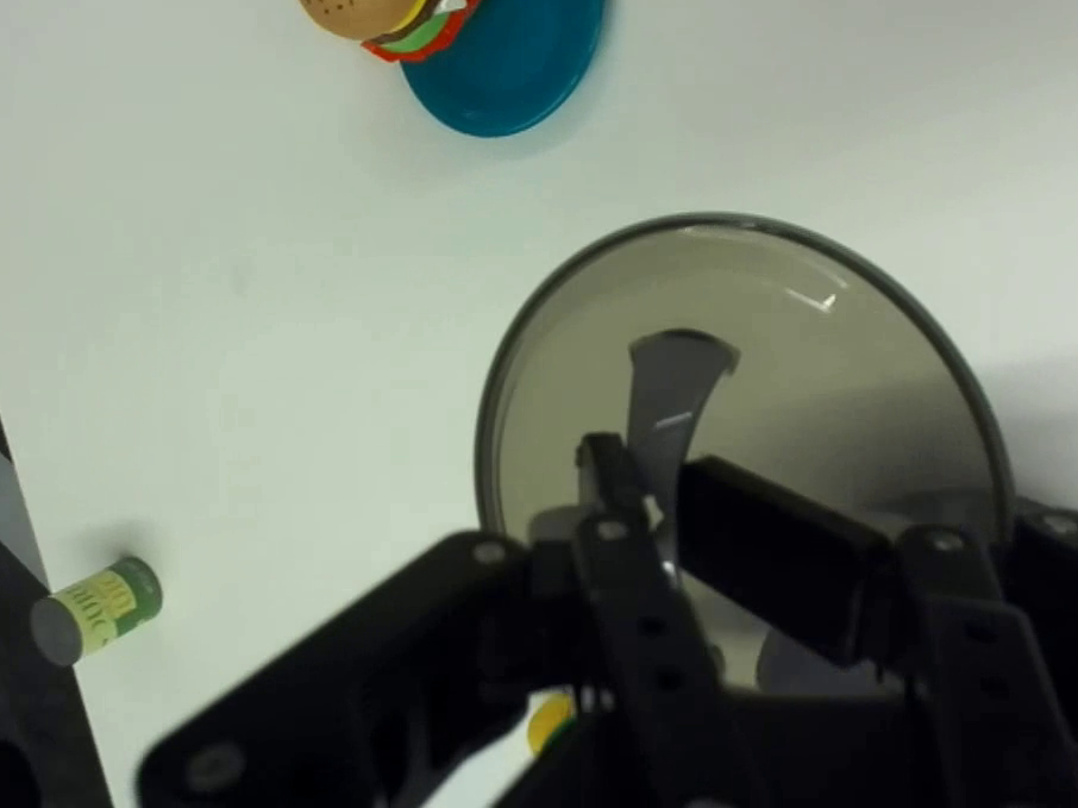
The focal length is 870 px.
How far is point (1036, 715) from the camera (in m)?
0.081
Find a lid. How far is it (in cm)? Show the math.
Pixel: (720, 300)
Edges: (489, 376), (974, 377)
Size in the image = sqrt((974 - 489)^2 + (377 - 376)^2) = 485 px
Real size: about 9.3 cm
Distance from the camera = focal length * real size / size in the image = 870 * 9.3 / 485 = 16.7 cm
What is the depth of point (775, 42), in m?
0.326
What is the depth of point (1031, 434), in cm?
31.8
